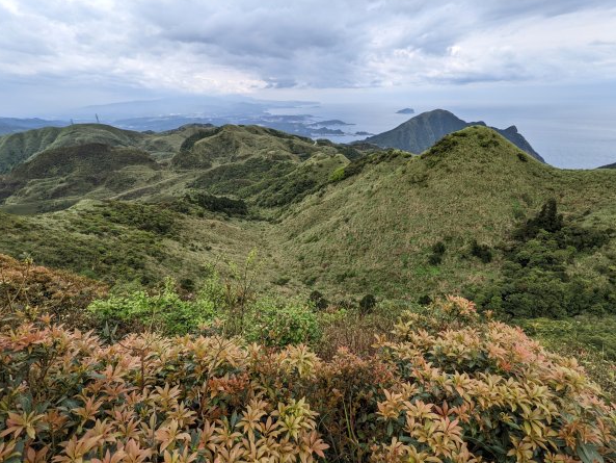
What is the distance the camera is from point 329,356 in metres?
6.80

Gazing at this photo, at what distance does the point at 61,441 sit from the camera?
3138mm

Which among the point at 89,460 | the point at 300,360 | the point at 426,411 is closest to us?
the point at 89,460

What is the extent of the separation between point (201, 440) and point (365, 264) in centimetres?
3280

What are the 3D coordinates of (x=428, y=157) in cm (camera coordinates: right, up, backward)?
(1780, 1090, -4632)

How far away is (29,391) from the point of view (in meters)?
3.26

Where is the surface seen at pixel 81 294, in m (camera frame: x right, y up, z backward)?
(-8.17, -2.29, -11.25)

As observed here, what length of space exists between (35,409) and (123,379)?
1.02m

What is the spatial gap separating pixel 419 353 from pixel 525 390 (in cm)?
148

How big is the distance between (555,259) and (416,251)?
12.0 meters

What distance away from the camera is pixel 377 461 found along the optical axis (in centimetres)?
344

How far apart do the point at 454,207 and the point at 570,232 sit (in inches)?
437

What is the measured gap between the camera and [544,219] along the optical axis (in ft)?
108

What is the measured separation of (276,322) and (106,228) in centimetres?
3499

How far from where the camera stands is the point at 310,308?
12373 mm

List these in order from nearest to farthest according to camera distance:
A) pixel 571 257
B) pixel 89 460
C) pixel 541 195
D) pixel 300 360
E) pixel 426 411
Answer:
pixel 89 460
pixel 426 411
pixel 300 360
pixel 571 257
pixel 541 195

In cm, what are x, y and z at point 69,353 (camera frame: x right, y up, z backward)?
(-299, -152, -391)

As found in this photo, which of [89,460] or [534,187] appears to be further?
[534,187]

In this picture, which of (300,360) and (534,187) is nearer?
(300,360)

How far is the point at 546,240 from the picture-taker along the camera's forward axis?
99.6ft

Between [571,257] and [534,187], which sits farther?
[534,187]

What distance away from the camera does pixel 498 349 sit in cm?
483

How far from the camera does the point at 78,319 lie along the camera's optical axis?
8.86m
